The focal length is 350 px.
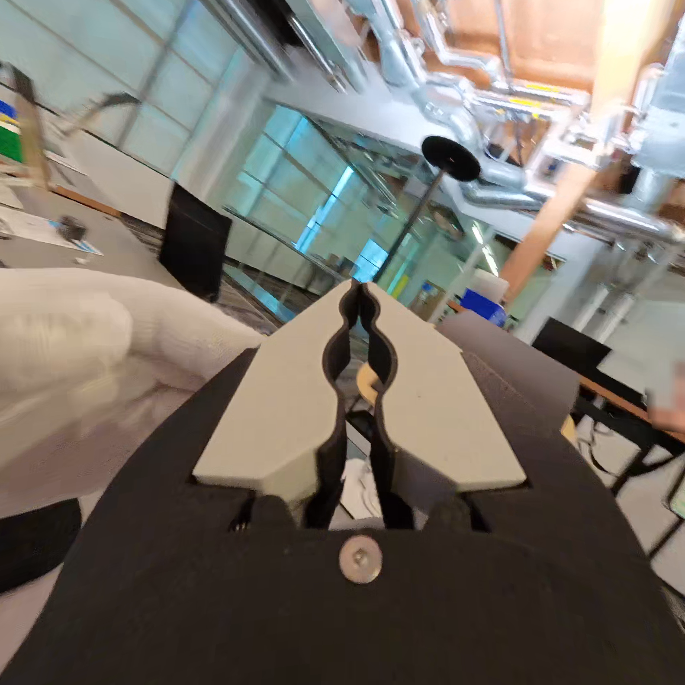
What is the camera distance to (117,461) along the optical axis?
11.7cm

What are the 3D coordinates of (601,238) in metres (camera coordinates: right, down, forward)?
(2.759, -1.117, 3.497)

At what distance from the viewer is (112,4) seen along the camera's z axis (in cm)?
361.0

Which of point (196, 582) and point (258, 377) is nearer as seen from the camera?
point (196, 582)

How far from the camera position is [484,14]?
2.732 meters

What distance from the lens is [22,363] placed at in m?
0.110

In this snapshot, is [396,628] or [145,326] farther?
[145,326]

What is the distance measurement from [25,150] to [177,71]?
4257 mm

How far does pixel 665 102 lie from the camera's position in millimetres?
1611

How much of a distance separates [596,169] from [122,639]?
3.185m

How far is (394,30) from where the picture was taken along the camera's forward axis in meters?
2.677

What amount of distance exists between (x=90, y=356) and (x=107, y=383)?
0.041 ft

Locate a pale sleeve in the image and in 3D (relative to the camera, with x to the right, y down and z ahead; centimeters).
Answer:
(56, 354), at (-8.9, 0.3, 11.4)

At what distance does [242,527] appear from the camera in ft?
0.205

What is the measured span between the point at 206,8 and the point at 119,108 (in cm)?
163.3

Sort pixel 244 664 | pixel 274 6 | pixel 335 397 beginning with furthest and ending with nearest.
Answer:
pixel 274 6 > pixel 335 397 > pixel 244 664

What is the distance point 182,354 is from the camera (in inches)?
5.16

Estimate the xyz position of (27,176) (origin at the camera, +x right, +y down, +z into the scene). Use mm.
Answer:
(-1067, -573, 1208)
